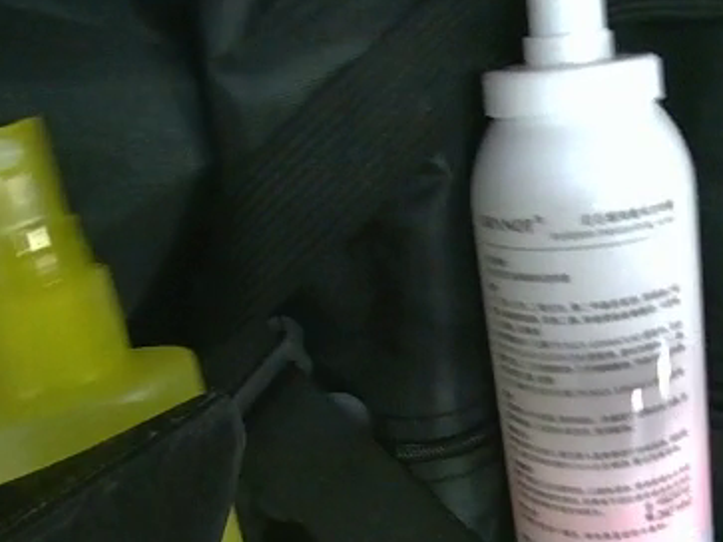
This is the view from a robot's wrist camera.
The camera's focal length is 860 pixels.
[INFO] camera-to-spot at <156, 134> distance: 169 mm
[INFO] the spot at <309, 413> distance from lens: 189 mm
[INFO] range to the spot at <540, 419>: 167 mm
